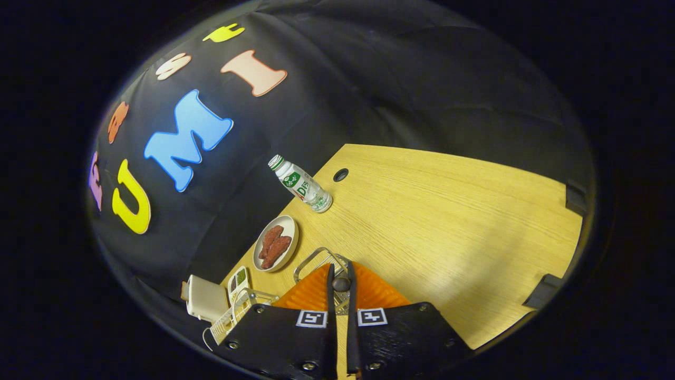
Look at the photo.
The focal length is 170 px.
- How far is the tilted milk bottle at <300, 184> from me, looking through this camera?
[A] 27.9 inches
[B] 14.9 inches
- B
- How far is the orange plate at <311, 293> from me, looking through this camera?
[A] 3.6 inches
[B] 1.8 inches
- A
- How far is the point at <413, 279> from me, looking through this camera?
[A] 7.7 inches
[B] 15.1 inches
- A
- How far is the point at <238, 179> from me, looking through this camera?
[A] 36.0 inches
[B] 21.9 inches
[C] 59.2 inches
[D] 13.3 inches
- B
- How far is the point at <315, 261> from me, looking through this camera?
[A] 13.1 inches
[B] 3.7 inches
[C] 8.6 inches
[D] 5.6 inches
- A
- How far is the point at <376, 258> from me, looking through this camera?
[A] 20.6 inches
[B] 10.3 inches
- B
